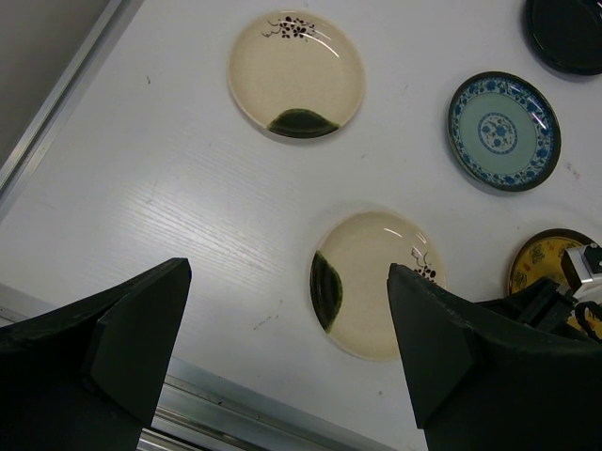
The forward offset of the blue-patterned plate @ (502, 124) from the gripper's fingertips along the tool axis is 30.2 cm.
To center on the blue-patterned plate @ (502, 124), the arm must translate right.
